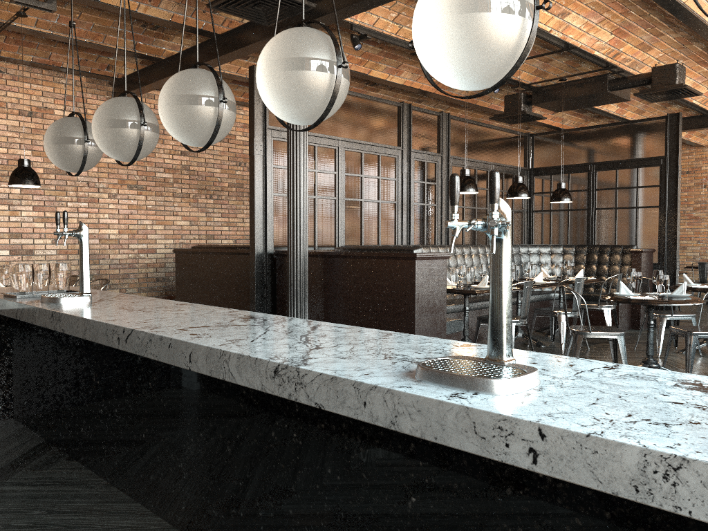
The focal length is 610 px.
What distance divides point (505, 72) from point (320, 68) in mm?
683

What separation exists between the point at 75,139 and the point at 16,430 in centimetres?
197

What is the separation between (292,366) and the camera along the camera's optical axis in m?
1.75

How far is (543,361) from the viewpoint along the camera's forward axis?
1.81 m

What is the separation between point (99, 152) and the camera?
377 centimetres

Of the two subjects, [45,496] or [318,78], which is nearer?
[318,78]

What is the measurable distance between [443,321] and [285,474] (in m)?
3.52

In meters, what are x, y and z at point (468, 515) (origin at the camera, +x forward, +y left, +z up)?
(1.57, -0.29, -0.64)

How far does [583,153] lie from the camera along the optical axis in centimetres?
974

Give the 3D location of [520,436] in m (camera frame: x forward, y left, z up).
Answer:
(1.23, -0.33, -0.34)

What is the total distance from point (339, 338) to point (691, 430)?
50.6 inches

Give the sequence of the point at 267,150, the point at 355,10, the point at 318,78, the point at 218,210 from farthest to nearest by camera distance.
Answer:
1. the point at 218,210
2. the point at 267,150
3. the point at 355,10
4. the point at 318,78

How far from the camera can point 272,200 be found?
6642 mm

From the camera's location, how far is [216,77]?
2613 mm

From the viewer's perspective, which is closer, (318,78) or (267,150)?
(318,78)

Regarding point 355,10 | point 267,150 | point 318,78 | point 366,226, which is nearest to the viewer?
point 318,78

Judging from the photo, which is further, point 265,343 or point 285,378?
point 265,343

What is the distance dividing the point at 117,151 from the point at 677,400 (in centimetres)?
278

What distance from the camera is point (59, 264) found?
158 inches

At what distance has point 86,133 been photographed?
3629mm

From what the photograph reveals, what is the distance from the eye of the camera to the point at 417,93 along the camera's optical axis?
10119 mm

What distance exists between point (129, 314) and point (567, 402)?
7.28 ft

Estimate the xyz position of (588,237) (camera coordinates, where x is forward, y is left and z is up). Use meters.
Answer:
(9.70, -3.71, 0.44)
